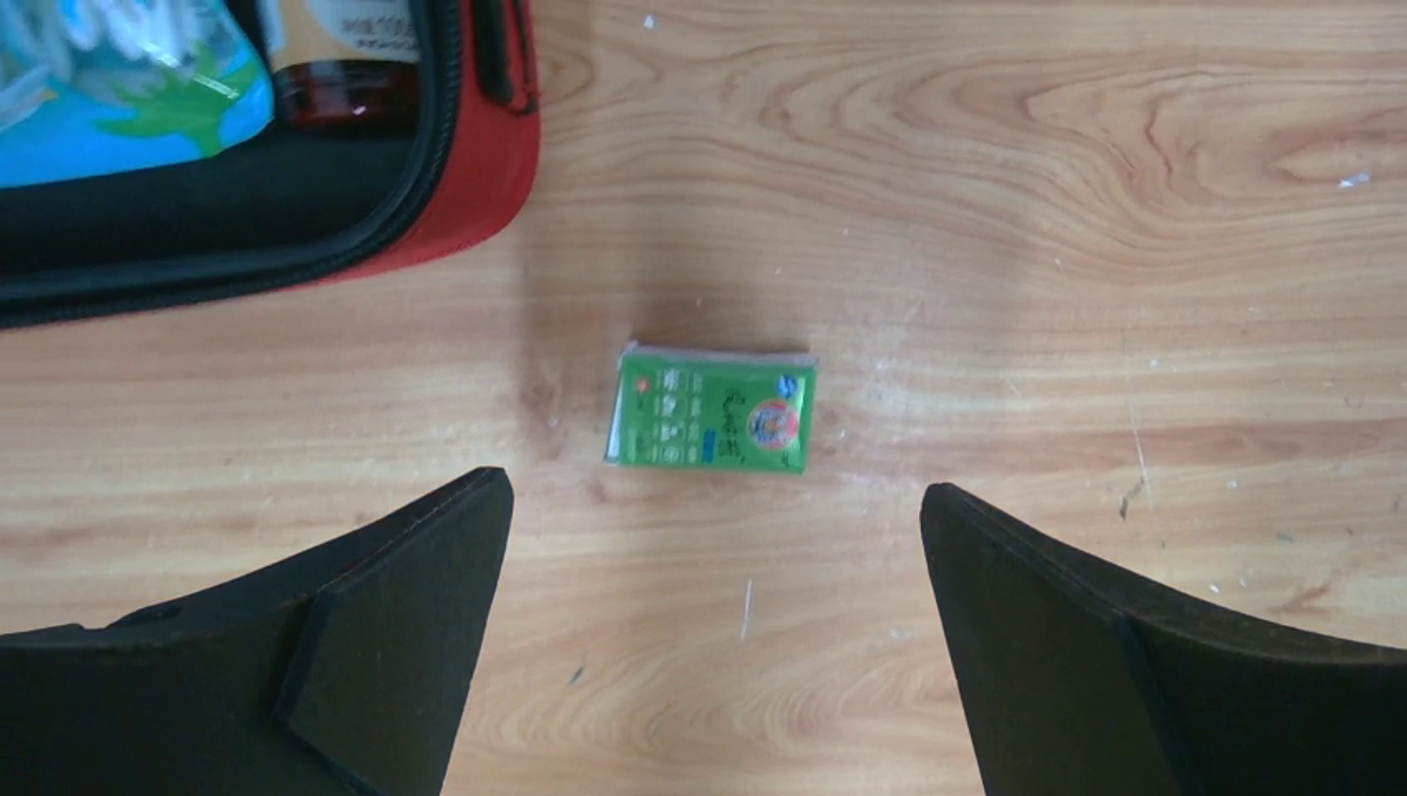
From the viewpoint of this photo, the green sachet at (710, 407) is 20.6 cm away.
Seen from the camera, the teal-topped packet at (133, 78) lies at a depth of 16.0 cm.
At its longest, the green sachet at (710, 407) measures roughly 5.6 cm.
The real-world width of the green sachet at (710, 407) is close to 3.5 cm.
